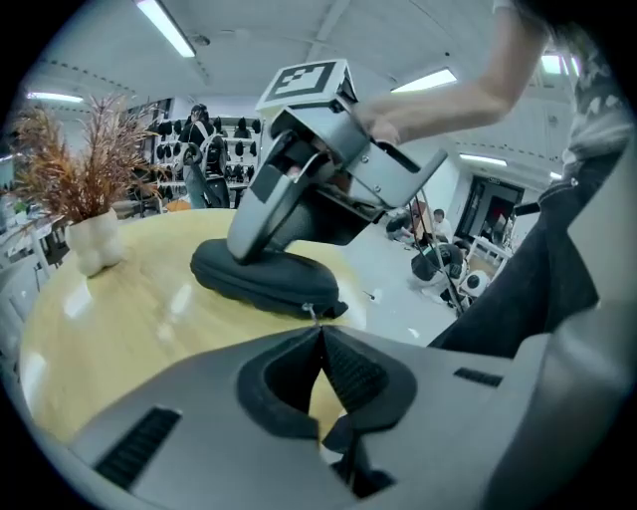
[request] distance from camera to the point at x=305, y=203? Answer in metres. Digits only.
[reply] 0.125
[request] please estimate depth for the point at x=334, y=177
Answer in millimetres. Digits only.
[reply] 113
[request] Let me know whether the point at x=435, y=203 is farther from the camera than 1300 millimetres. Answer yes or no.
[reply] Yes
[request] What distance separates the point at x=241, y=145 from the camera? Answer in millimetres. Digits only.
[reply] 2041
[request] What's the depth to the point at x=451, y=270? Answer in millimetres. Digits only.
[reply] 1167
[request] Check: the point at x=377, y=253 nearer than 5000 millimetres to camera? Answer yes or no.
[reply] Yes
